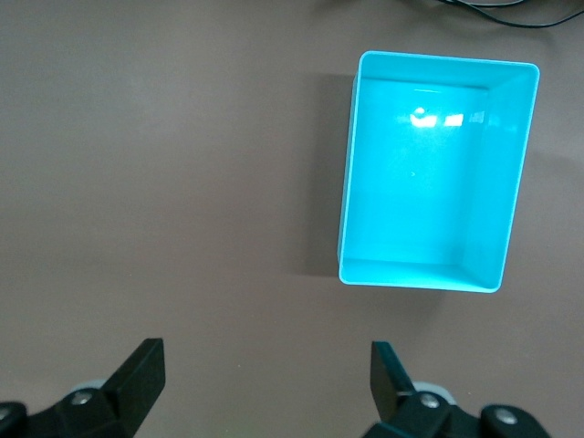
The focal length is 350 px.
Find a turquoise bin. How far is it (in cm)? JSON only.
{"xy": [439, 123], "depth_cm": 57.1}
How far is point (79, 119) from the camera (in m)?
0.569
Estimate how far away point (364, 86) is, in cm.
56.1
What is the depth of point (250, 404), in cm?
66.3
